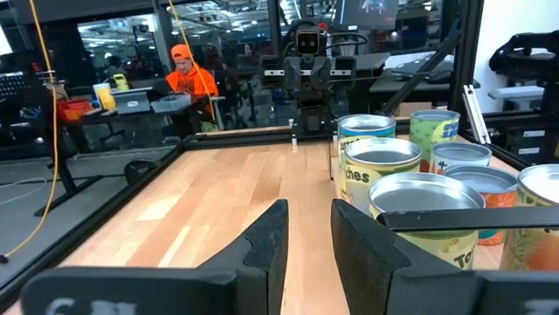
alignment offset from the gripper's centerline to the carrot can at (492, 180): right 0.201 meters, down 0.060 meters
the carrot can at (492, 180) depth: 0.282 meters
